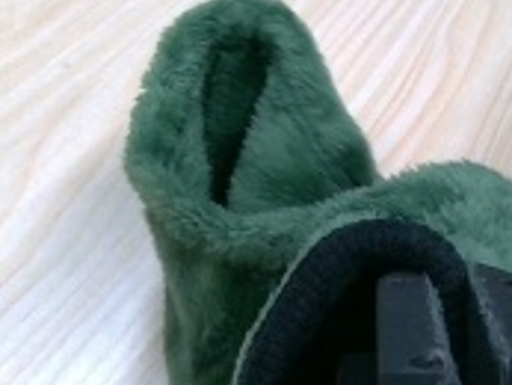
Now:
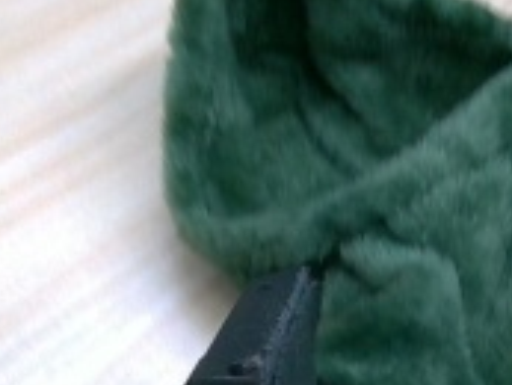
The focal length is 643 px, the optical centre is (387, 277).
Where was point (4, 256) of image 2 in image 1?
out of view
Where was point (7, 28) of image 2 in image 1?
out of view
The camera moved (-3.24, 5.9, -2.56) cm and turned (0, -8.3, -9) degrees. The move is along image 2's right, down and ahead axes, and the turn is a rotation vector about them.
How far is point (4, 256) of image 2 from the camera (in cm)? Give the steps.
Match in image 1: out of view, so can't triangulate
Depth ≈ 18.4 cm
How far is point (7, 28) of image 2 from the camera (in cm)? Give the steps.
Match in image 1: out of view, so can't triangulate
Depth ≈ 22.9 cm
